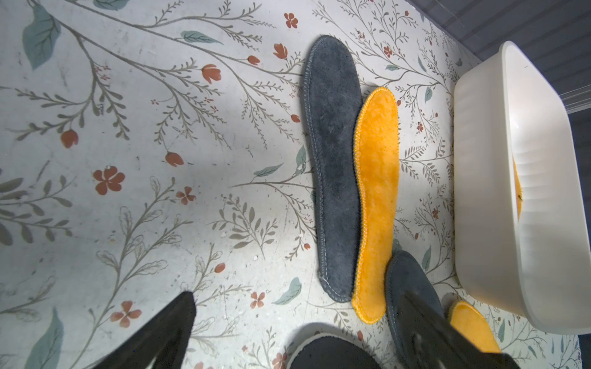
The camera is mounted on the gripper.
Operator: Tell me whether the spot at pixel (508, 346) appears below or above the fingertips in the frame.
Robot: In the frame, the spot at pixel (508, 346) is below the fingertips.
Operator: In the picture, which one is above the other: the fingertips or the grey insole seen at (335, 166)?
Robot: The grey insole seen at (335, 166) appears above the fingertips in the picture.
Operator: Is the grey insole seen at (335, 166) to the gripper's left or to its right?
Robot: To center on the grey insole seen at (335, 166), the arm must translate right.
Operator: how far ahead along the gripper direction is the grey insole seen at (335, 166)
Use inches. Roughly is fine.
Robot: In the gripper's forward direction, the gap from the tips to the grey insole seen at (335, 166) measures 5 in.
